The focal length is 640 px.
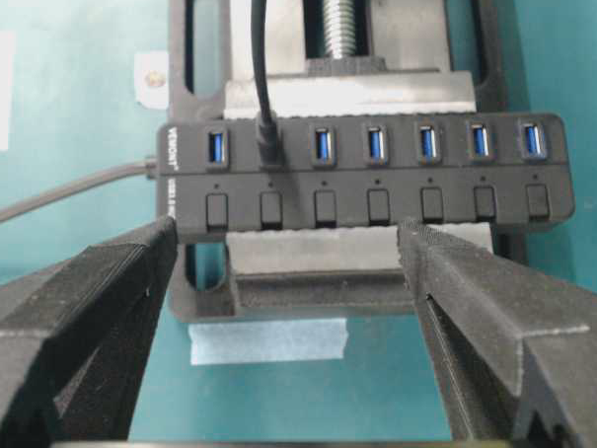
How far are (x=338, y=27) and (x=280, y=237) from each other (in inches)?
3.90

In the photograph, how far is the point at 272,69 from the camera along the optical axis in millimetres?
288

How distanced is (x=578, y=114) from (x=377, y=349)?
0.500ft

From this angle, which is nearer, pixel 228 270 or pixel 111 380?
pixel 111 380

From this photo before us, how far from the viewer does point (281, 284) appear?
9.64 inches

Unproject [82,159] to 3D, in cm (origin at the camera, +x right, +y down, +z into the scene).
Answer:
(-10.3, -3.1, 30.6)

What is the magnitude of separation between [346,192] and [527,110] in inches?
4.92

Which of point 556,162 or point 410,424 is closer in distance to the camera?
point 556,162

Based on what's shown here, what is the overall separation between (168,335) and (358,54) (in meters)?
0.158

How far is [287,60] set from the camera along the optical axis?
0.289m

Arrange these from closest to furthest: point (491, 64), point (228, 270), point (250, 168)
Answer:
point (250, 168) < point (228, 270) < point (491, 64)

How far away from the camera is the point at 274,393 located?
0.929 feet

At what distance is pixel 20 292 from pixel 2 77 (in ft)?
0.832

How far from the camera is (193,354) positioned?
0.285 metres

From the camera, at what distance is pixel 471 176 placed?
0.250m

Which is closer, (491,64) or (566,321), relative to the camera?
(566,321)

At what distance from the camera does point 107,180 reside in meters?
0.257

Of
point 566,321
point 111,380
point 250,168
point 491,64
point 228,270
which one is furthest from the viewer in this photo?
point 491,64

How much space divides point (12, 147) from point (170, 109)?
79mm

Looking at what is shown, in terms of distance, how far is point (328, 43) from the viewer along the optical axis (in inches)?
10.95

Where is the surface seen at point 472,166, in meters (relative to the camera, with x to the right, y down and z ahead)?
(0.068, -0.023, 0.252)

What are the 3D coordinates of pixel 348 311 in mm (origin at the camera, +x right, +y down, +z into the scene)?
(21, 36, 265)

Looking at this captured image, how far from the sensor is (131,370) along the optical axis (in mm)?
128
